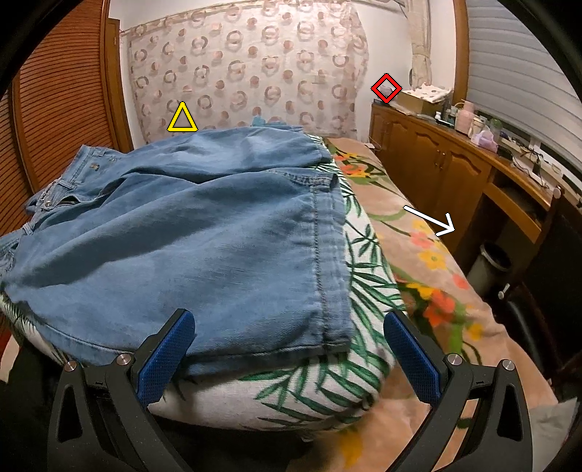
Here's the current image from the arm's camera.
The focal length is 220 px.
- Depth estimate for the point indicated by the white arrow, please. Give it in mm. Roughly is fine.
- approximately 975 mm
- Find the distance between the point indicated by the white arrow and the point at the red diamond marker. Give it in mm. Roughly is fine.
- approximately 1272 mm
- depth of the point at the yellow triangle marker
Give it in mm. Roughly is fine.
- approximately 1522 mm
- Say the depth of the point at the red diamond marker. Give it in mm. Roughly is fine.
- approximately 1370 mm
